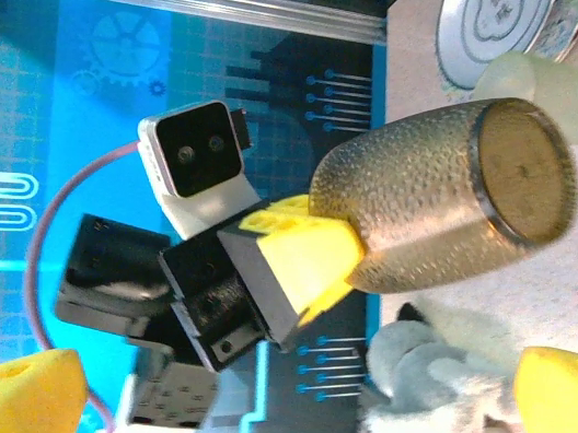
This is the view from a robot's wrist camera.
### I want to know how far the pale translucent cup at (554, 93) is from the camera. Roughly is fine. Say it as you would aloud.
thirty-four centimetres

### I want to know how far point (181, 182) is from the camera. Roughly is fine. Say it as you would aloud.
twenty-one centimetres

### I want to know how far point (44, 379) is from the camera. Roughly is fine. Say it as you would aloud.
eight centimetres

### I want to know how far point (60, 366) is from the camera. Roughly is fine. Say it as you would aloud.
nine centimetres

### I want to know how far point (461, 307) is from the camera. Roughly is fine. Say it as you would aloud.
fifty-eight centimetres

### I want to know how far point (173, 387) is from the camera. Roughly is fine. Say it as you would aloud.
twenty-nine centimetres

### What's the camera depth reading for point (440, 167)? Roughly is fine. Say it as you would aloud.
thirteen centimetres

